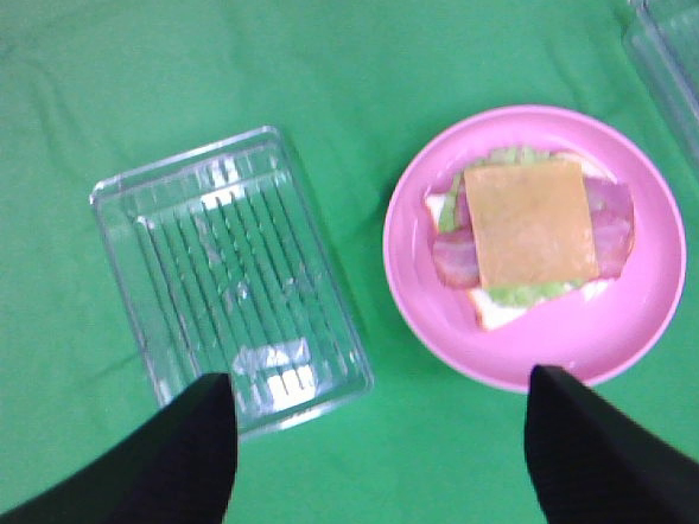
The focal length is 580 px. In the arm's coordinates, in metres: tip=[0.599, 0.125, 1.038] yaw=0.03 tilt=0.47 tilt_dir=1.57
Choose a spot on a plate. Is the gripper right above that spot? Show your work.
Plate: at (595, 336)
Going straight down, the gripper lands at: (360, 344)
Error right in the picture ≈ 0.168 m
Error up in the picture ≈ 0.009 m
Picture right, in the arm's axes = (cos(yaw), sin(yaw)) = (cos(0.03), sin(0.03)) = (1.000, 0.030)
Picture up, in the arm's axes = (-sin(yaw), cos(yaw)) = (-0.030, 1.000)
Move = error right · picture right + error up · picture up = 0.168 · (1.000, 0.030) + 0.009 · (-0.030, 1.000) = (0.168, 0.014) m
Target = tip + move = (0.599, 0.125) + (0.168, 0.014) = (0.767, 0.139) m
Distance to move = √(0.168² + 0.014²) = 0.169 m
Lined up (within 0.02 m)? 0.169 ≥ 0.02, so no
